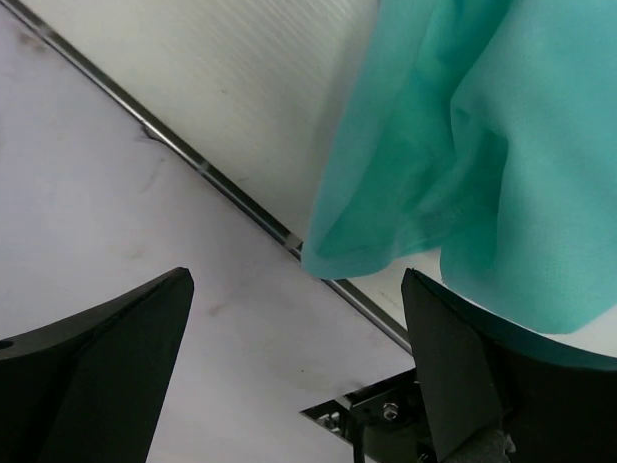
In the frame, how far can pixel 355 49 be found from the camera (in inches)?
6.49

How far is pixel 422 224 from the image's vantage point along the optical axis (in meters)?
0.200

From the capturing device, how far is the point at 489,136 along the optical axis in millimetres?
158

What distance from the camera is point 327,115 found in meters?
0.183

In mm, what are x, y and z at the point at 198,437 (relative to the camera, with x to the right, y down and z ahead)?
(-109, 205, 386)

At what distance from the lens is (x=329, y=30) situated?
0.163 meters

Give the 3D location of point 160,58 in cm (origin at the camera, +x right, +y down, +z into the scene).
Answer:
(-6.9, -8.0, 18.2)

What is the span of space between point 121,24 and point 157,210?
97mm

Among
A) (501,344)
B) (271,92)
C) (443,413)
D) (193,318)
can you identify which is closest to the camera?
(501,344)

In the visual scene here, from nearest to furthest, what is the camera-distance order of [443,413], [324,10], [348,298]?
[443,413] < [324,10] < [348,298]

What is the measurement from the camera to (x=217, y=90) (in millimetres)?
186

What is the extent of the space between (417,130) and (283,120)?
0.063 metres

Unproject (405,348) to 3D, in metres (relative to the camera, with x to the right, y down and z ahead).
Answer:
(0.064, 0.077, 0.257)

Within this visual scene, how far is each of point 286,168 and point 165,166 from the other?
66mm

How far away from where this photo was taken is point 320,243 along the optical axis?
20.2cm

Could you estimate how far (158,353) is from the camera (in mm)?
118

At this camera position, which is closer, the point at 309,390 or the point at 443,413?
the point at 443,413

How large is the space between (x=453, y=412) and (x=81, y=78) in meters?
0.213

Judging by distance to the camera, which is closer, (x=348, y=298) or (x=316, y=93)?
(x=316, y=93)

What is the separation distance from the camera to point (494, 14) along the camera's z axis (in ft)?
0.478

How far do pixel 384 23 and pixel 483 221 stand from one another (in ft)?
0.320

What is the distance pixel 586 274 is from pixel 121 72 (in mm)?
211

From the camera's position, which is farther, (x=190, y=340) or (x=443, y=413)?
(x=190, y=340)
